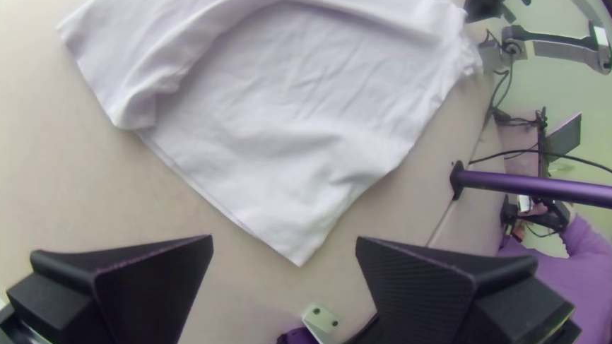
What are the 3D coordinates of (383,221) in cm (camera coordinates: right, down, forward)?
(9.5, 5.9, 28.3)

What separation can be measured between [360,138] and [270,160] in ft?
0.340

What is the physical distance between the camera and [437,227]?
34.1 cm

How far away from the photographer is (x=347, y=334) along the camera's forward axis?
275 millimetres

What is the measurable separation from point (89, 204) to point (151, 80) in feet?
0.395

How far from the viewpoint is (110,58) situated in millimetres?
144

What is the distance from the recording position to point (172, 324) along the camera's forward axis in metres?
0.063

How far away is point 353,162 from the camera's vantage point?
25.3 centimetres

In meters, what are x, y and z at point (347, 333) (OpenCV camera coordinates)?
(0.061, 0.215, 0.274)

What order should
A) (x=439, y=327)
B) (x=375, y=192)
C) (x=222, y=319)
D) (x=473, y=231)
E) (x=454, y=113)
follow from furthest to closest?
(x=473, y=231)
(x=454, y=113)
(x=375, y=192)
(x=222, y=319)
(x=439, y=327)

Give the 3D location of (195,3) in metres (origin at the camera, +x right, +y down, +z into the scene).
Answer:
(-0.101, -0.164, 0.175)

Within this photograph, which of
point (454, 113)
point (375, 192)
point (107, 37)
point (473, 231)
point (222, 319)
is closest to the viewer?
point (107, 37)

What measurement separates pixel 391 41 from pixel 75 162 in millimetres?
381

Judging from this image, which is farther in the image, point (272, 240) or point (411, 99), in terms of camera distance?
point (411, 99)

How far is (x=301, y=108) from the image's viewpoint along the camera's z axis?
22.8 cm

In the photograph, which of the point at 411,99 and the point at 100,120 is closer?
the point at 100,120

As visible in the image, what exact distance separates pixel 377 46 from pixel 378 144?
126 millimetres

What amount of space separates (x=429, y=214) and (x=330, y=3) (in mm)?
314

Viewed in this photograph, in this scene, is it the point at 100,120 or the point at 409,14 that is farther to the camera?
the point at 409,14

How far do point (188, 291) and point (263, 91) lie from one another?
0.179m

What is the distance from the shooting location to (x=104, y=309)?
1.33 inches

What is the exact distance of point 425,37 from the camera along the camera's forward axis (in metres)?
0.318

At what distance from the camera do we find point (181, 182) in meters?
0.184
